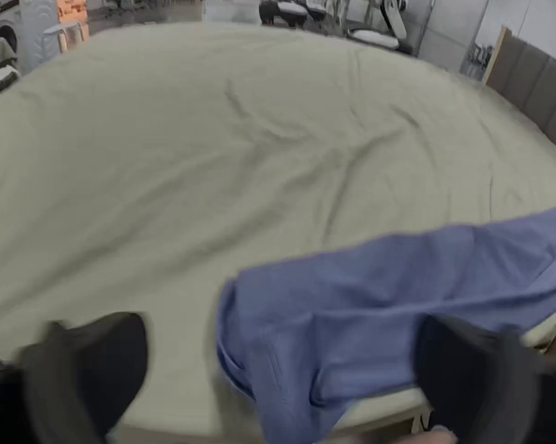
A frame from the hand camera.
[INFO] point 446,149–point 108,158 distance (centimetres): 48.0
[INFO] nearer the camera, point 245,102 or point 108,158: point 108,158
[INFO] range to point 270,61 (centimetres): 49.5
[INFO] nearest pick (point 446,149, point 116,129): point 116,129
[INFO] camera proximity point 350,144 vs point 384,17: point 350,144
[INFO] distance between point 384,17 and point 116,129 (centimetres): 304.2
